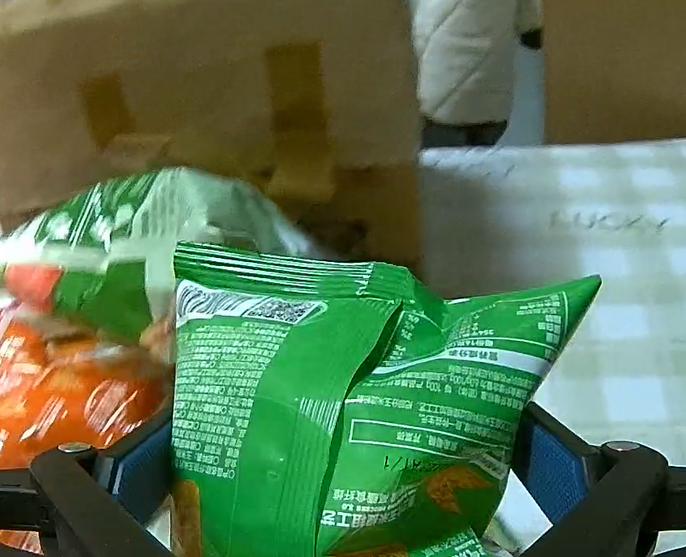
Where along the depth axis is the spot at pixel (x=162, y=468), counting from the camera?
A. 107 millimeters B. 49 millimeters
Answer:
A
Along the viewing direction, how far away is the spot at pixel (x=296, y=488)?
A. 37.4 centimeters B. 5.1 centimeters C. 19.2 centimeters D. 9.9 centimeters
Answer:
D
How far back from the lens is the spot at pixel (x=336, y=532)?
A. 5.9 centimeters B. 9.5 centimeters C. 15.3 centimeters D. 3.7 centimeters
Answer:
B
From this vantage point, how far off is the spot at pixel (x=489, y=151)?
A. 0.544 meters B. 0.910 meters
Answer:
A
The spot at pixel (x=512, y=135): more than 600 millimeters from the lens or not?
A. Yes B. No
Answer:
A
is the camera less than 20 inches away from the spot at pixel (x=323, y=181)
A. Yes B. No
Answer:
A
